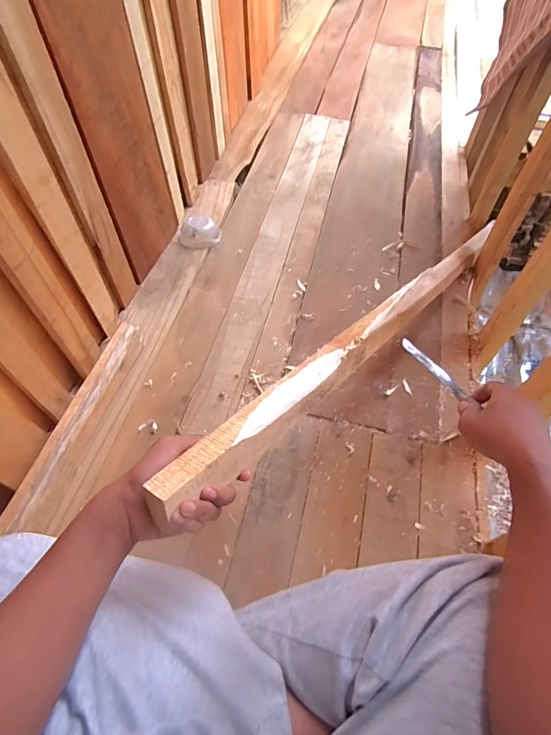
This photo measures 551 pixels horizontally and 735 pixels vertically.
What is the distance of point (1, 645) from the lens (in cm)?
32.0

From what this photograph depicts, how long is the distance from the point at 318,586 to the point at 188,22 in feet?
3.59

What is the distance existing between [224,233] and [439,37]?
1.53 metres

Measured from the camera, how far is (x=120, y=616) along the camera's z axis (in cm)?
39.4

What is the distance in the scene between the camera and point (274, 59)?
150.5cm

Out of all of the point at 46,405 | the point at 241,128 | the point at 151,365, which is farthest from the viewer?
the point at 241,128

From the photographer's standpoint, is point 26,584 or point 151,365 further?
point 151,365

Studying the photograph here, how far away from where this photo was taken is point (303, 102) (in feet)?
4.41

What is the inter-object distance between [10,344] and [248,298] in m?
0.44

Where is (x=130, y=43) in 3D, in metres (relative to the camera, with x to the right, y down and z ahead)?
(-0.246, -0.548, 0.675)

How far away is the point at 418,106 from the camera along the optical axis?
1.34m

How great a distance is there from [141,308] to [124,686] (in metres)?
0.65

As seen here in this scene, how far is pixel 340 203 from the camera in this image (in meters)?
1.03

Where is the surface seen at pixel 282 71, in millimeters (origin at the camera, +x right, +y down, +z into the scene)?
(25, -1088, 1463)

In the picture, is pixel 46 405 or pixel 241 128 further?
pixel 241 128

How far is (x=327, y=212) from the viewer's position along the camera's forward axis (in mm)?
1017

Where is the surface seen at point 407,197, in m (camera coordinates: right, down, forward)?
(0.344, -0.443, 1.036)

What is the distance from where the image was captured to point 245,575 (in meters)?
0.57

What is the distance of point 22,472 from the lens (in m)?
0.60

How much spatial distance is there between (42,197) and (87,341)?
24.9 cm

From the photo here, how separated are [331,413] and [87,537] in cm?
43.9

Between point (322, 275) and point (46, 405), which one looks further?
point (322, 275)

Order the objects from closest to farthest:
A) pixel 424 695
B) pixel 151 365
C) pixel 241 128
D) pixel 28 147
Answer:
pixel 424 695
pixel 28 147
pixel 151 365
pixel 241 128
